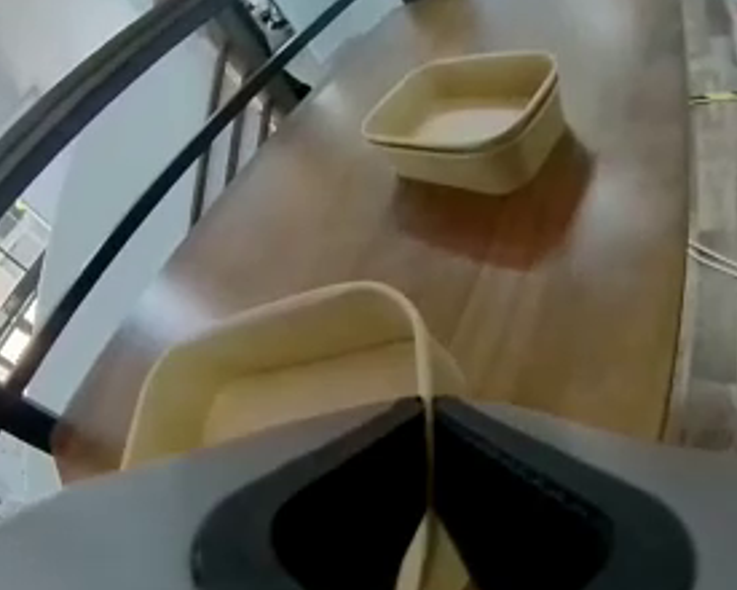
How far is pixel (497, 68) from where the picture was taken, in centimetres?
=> 30.1
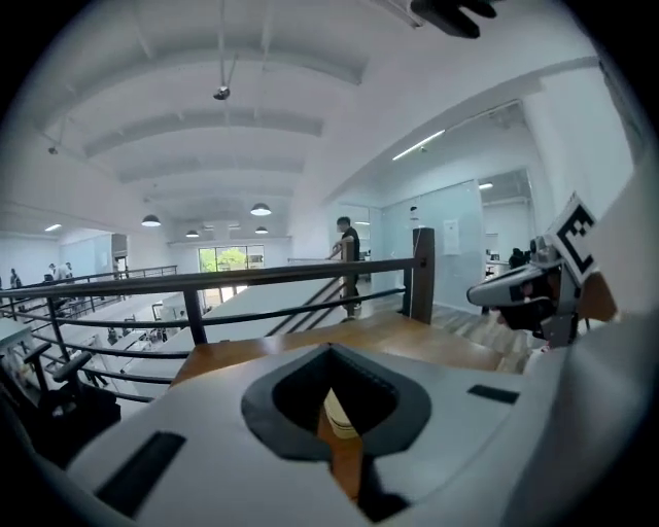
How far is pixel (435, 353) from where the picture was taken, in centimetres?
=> 43.4
